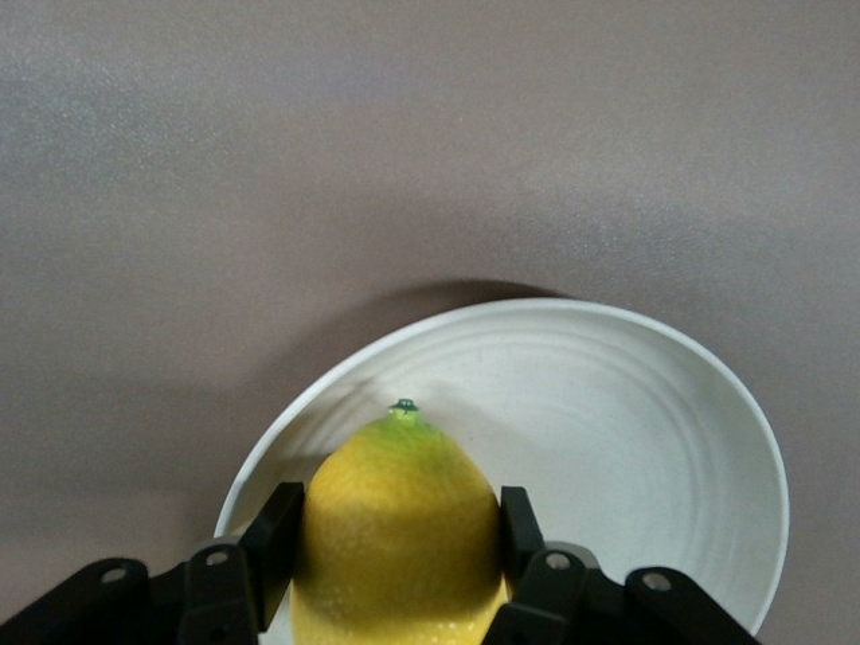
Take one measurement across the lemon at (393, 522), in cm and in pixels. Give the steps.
True span ≈ 5.1 cm
Opposite edges: (303, 522), (497, 522)
Span in pixels = 497 - 303 = 194 px
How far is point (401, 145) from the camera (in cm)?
15.7
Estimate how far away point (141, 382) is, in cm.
16.4
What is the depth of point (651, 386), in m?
0.17
